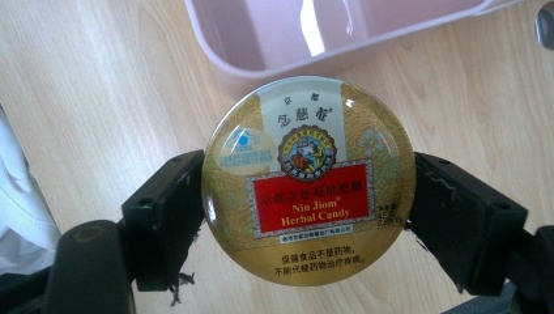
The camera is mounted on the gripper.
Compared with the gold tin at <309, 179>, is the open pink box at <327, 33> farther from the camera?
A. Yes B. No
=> A. Yes
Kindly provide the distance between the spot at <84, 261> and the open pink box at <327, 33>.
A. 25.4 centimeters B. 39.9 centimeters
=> A. 25.4 centimeters
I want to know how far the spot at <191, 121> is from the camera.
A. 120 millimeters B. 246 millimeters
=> B. 246 millimeters
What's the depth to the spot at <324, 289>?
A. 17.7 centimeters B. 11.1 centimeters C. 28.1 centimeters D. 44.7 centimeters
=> C. 28.1 centimeters
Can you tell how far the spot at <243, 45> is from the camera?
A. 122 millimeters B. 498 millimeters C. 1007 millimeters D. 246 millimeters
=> D. 246 millimeters
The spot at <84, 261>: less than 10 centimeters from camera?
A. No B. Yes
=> B. Yes
